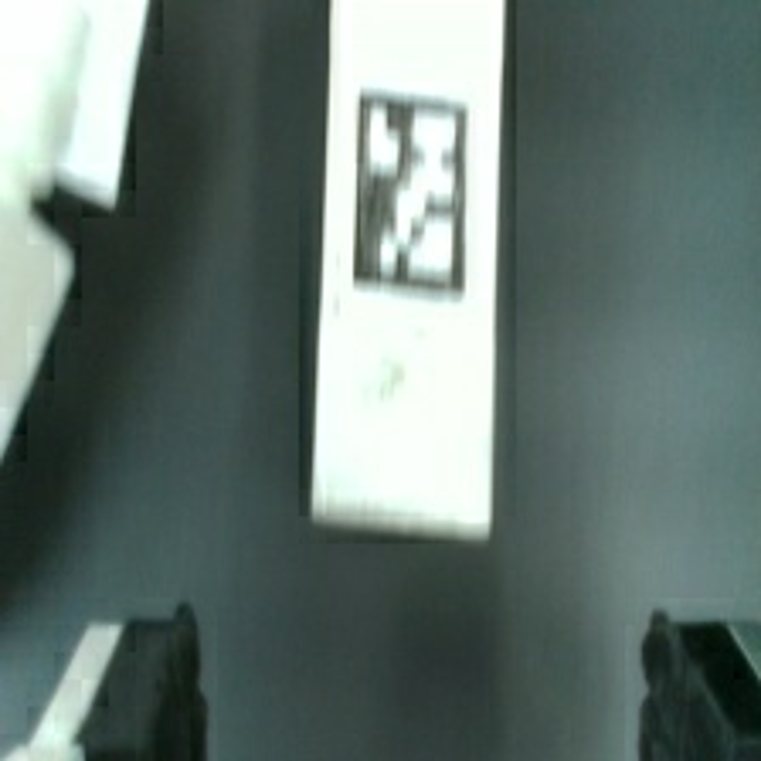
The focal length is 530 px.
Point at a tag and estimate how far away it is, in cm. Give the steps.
Position in the image: (405, 365)
Opposite edges: (326, 265), (495, 270)
Size in the image = sqrt((495 - 326)**2 + (270 - 265)**2) = 169 px
Actual size ~ 3.2 cm
Depth = focal length * actual size / size in the image = 530 * 3.2 / 169 = 10.0 cm
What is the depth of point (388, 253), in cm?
9.9
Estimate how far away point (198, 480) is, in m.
0.12
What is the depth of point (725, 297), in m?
0.13
